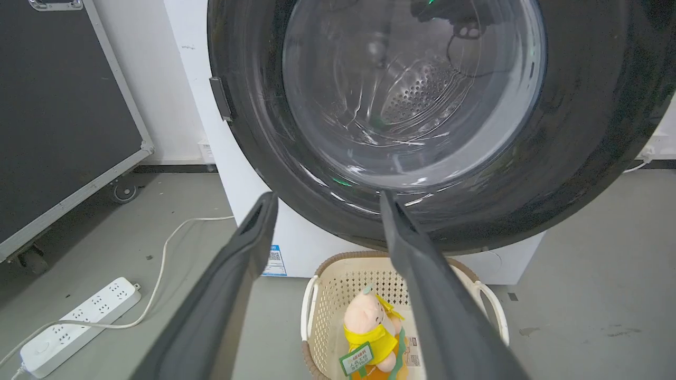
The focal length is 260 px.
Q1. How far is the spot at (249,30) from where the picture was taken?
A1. 32.4 centimetres.

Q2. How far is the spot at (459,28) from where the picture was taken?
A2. 33.7 centimetres.

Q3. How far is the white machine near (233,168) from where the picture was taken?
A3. 46.2 centimetres.

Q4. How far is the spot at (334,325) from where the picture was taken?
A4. 50.2 centimetres.

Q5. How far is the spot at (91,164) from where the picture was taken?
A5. 83.3 centimetres.

